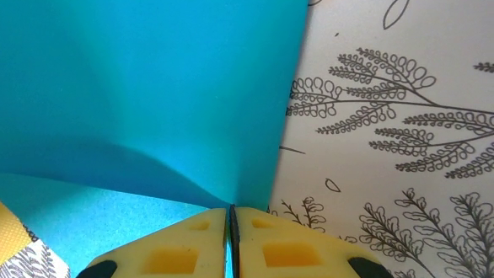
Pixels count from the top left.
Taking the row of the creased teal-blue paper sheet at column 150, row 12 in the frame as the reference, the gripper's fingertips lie below it.
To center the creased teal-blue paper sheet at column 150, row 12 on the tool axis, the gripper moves 2.2 cm to the left and 5.4 cm up.
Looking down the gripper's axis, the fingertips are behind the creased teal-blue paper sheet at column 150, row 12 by 2.4 cm.
